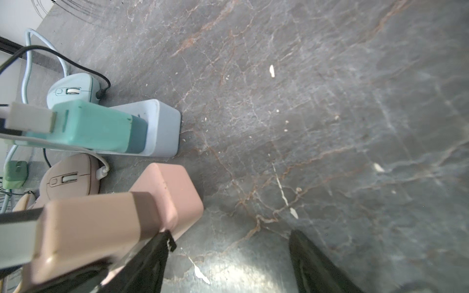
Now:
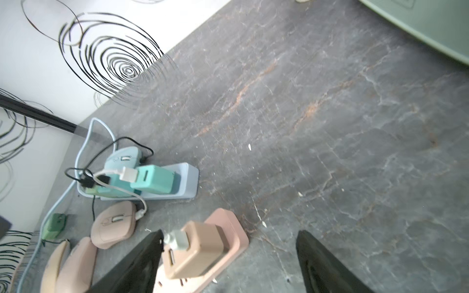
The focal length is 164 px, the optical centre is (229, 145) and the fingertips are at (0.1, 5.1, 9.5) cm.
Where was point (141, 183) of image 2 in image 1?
[61, 136]
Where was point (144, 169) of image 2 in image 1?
[64, 109]
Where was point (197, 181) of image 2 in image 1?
[179, 130]
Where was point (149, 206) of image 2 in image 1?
[114, 163]
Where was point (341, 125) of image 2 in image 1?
out of view
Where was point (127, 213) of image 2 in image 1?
[83, 172]
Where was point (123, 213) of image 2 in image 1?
[76, 171]
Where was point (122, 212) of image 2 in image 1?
[75, 170]
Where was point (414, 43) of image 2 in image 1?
out of view
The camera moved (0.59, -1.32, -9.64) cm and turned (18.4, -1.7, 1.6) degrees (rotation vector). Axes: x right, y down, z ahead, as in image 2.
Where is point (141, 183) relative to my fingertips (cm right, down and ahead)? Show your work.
Match in image 1: (61, 136)
Lens distortion: small
With the camera's turn undone = (61, 136) rotated by (-18.4, 1.7, -1.6) degrees = (65, 194)
Disparity in x = 65 - 141 = -76 px
Pixels from centre = 65 - 229 = -164 px
Depth = (focal length · move right - pixels from centre · move ahead) / disparity = (164 · 0.59 - (-164) · (-9.64)) / (-76) = (96.76 - 1580.96) / (-76) = -1484.2 / (-76) = 19.5 cm
Right of the camera ≈ -10.4 cm
Down from the camera ≈ 4.3 cm
Offset = (right, down, depth) - fingertips = (-10.4, 4.3, 19.5) - (0.1, 5.1, 9.5) = (-10.5, -0.8, 10.0) cm
Between the fingers? no
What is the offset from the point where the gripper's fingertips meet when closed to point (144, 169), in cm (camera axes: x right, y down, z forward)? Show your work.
Match in image 1: (64, 109)
Lens distortion: small
With the camera's turn undone = (64, 109) rotated by (-18.4, 1.7, -1.6) degrees = (75, 167)
Disparity in x = 75 - 144 = -69 px
Pixels from centre = 75 - 229 = -154 px
Depth = (focal length · move right - pixels from centre · move ahead) / disparity = (164 · 0.59 - (-154) · (-9.64)) / (-69) = (96.76 - 1484.56) / (-69) = -1387.8 / (-69) = 20.1 cm
Right of the camera ≈ -10.5 cm
Down from the camera ≈ 2.7 cm
Offset = (right, down, depth) - fingertips = (-10.5, 2.7, 20.1) - (0.1, 5.1, 9.5) = (-10.6, -2.4, 10.6) cm
Between the fingers? no
